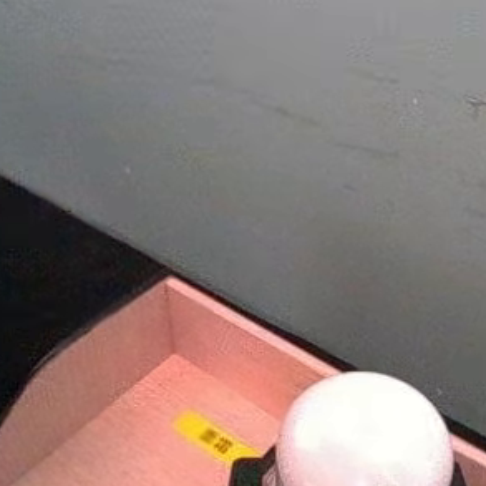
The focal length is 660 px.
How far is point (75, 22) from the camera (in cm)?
46.3
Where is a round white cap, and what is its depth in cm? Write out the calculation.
Location: (362, 448)
Edge pixels: (277, 474), (450, 474)
Apparent size = 450 - 277 = 173 px
Real size ≈ 3.2 cm
Depth = focal length · real size / apparent size = 660 · 3.2 / 173 = 12.2 cm
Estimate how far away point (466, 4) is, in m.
0.296
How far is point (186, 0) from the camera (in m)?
0.392
